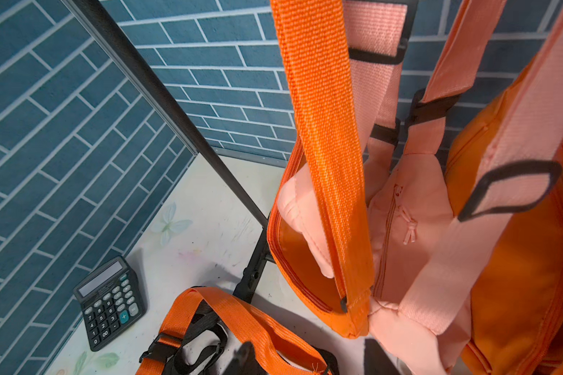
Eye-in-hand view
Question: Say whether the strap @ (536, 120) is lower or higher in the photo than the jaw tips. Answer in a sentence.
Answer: In the photo, the strap @ (536, 120) appears higher than the jaw tips.

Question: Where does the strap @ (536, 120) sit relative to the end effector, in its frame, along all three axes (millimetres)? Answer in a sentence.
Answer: Head 92 mm right, 75 mm up and 39 mm forward.

